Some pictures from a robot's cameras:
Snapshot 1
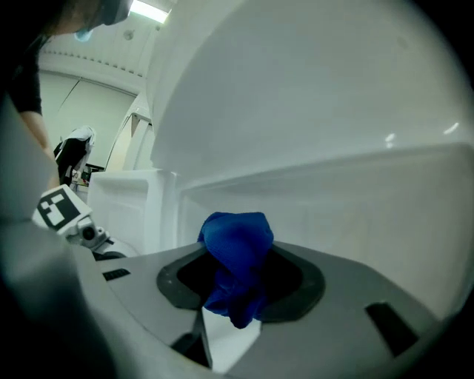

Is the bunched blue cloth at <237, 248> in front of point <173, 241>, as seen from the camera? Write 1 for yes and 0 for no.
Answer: 1
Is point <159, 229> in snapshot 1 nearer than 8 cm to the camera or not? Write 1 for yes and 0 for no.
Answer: 0
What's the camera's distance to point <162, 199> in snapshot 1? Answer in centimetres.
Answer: 13.7 cm
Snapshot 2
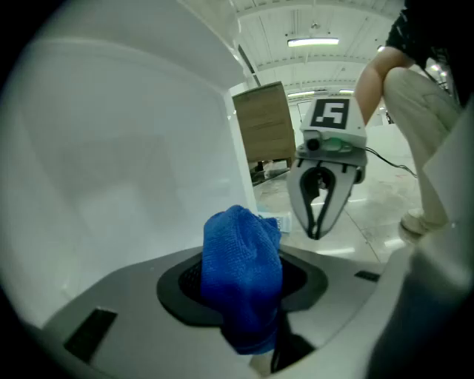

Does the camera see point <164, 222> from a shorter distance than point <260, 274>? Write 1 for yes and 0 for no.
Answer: 0
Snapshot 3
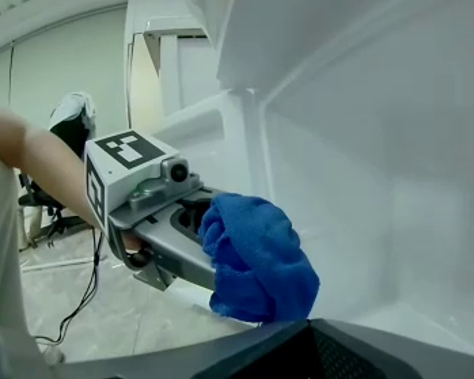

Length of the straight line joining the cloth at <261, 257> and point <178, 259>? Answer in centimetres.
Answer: 6.6 cm
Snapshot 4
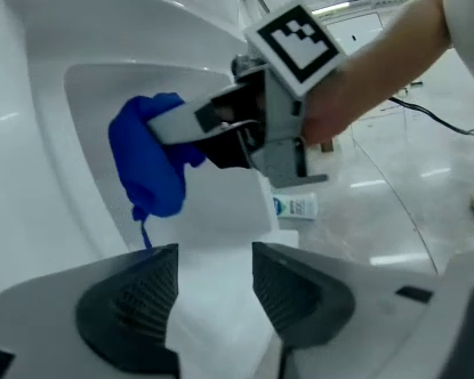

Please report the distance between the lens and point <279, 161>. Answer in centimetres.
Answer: 14.9 cm
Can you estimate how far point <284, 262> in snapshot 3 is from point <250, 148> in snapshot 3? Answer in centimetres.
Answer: 14.4 cm
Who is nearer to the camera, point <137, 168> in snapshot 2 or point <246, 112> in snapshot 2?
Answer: point <137, 168> in snapshot 2
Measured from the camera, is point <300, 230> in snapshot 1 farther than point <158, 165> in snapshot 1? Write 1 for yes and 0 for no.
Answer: 1
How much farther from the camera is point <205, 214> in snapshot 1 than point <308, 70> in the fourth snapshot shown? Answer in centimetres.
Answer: 5.3 cm
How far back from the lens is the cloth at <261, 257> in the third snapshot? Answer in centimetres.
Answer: 12.5 cm
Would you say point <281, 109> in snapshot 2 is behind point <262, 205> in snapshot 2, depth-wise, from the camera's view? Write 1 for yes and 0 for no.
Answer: 1
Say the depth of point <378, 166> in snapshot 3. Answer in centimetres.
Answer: 22.3 cm
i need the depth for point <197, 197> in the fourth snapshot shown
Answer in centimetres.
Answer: 34.8 cm
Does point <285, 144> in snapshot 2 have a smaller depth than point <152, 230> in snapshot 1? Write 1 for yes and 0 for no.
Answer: 0
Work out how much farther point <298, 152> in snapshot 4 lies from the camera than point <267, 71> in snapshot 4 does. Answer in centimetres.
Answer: 5.2 cm
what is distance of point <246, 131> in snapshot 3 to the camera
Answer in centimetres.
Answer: 23.3 cm
